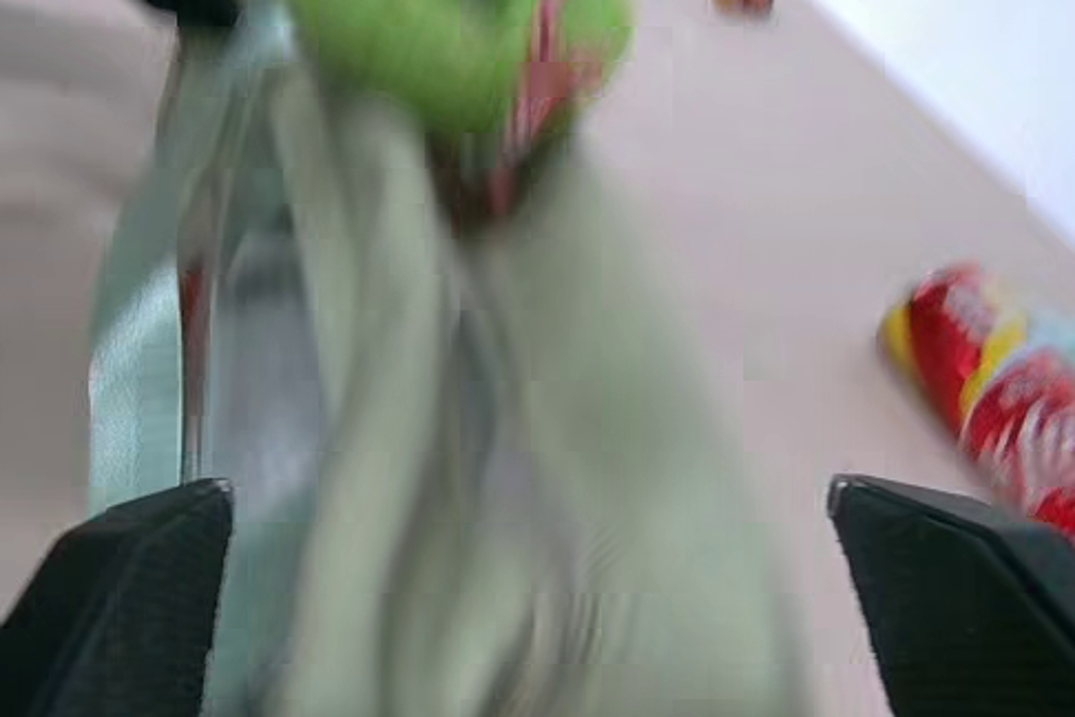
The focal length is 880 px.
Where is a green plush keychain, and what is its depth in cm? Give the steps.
Position in the image: (423, 23)
Edge pixels: (288, 1), (624, 44)
Size in the image = √((624 - 288)² + (44 - 1)²) = 339 px
Real size ≈ 6.0 cm
Distance = focal length × real size / size in the image = 880 × 6.0 / 339 = 15.6 cm
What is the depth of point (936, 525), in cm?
8.2
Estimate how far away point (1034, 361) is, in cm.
37.6
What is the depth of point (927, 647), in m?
0.084
